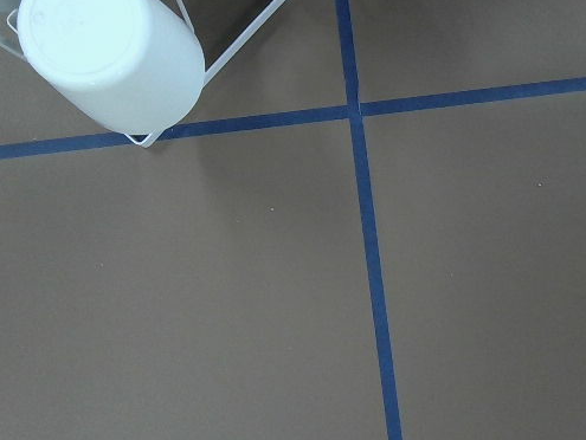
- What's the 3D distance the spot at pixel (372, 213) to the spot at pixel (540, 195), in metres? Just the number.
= 0.12
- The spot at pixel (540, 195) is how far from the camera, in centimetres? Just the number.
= 39
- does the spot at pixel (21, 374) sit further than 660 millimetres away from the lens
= no
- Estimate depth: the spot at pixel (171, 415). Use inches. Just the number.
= 16
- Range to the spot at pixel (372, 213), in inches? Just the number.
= 16
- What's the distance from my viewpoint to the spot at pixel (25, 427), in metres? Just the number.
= 0.40
